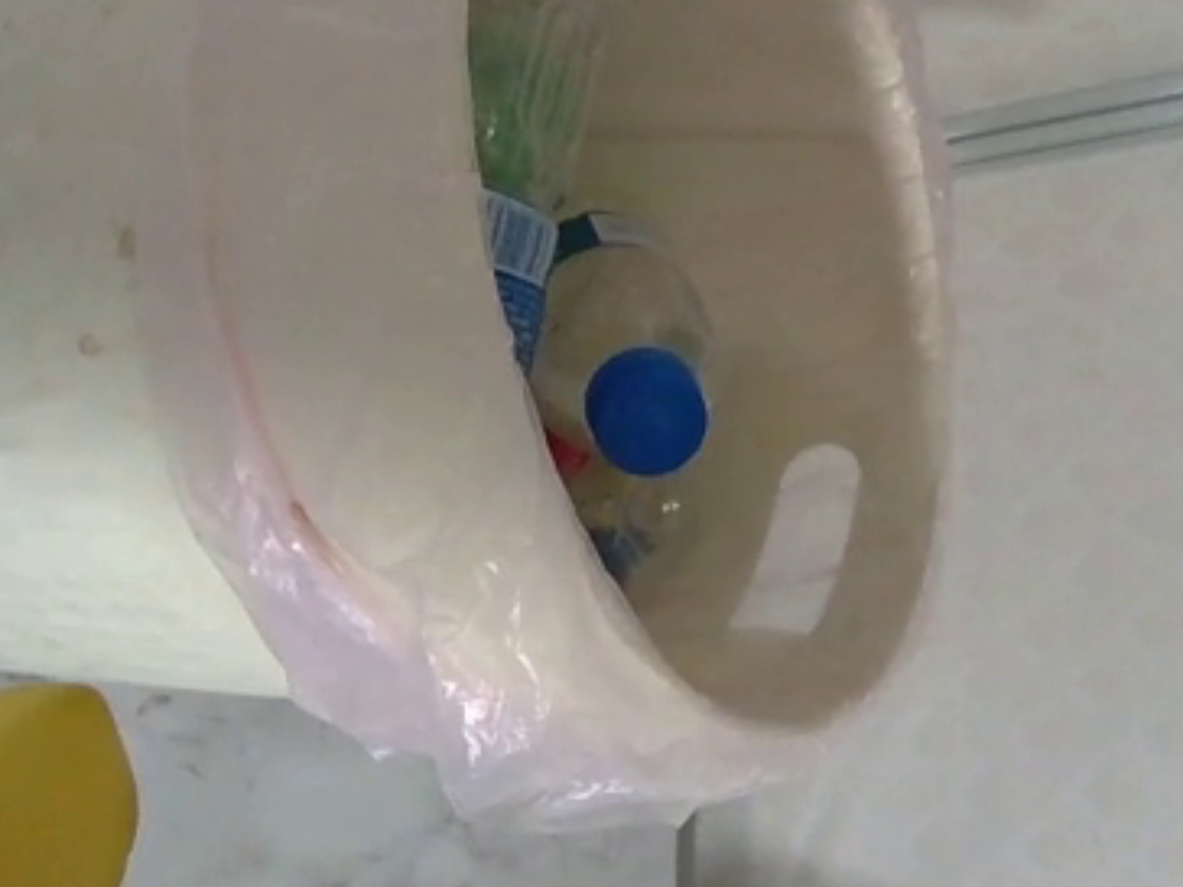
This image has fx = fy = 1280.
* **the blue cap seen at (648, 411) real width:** 31 mm
